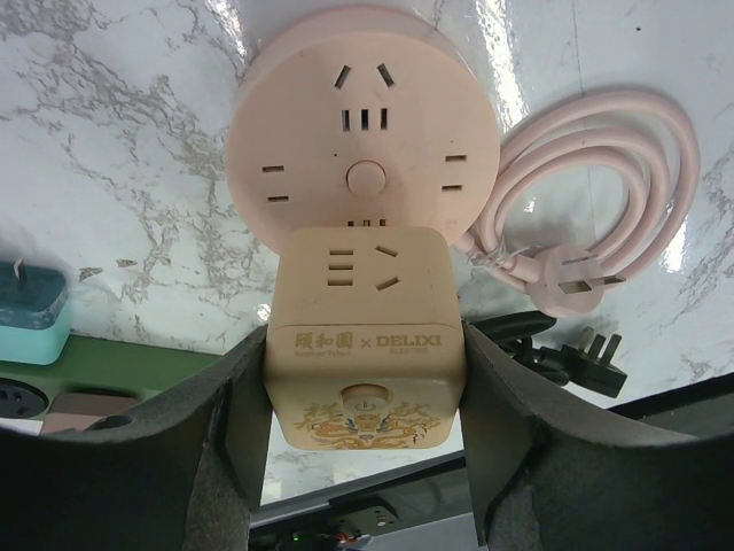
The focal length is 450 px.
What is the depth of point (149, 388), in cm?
24.3
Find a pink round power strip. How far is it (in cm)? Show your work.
Position in the image: (365, 123)
Edge pixels: (229, 133), (496, 120)
Size in the image = sqrt((496 - 229)^2 + (133 - 120)^2) = 267 px
Physical size: about 9.1 cm
Distance = focal length * physical size / size in the image = 450 * 9.1 / 267 = 15.3 cm
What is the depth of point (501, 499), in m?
0.09
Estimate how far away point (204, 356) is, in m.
0.27
